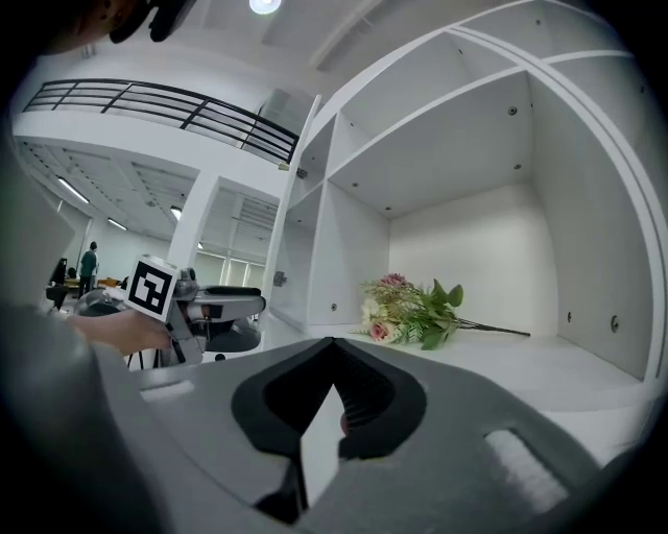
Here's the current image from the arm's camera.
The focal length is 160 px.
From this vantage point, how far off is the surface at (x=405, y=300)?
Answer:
I'd estimate 20.8 cm.
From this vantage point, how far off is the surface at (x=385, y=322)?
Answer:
I'd estimate 19.5 cm.
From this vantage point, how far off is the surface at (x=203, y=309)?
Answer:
I'd estimate 17.1 cm.
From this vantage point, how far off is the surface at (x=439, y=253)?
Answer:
I'd estimate 32.4 cm.
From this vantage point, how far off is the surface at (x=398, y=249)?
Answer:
I'd estimate 41.8 cm.
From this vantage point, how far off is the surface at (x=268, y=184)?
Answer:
I'd estimate 161.2 cm.
